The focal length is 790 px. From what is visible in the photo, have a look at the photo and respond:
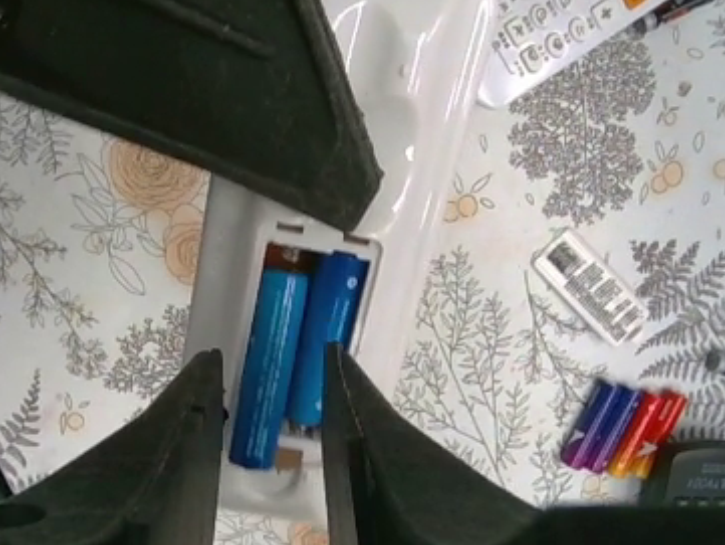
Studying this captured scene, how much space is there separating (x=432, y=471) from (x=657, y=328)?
1.040 feet

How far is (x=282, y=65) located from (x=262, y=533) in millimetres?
273

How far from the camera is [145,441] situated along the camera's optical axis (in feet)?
0.31

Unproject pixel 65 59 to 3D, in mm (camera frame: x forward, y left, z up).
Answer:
(129, 50, 36)

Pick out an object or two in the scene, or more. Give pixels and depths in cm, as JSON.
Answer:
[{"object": "small white cover", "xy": [591, 284], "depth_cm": 36.3}]

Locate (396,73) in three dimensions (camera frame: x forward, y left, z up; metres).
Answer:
(0.145, -0.006, 0.036)

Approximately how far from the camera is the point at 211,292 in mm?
163

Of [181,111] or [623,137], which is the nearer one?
[181,111]

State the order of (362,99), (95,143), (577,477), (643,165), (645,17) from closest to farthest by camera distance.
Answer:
(362,99), (95,143), (645,17), (643,165), (577,477)

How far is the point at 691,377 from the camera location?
15.28 inches

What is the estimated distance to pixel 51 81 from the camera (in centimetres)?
12.7

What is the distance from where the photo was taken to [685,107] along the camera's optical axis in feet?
1.19

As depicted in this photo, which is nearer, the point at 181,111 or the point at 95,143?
the point at 181,111

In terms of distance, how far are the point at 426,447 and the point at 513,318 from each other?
0.891ft

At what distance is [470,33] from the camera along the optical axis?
0.15 meters

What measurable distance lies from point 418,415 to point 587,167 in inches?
5.21

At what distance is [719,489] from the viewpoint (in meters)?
0.37

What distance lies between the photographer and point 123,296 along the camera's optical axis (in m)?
0.32
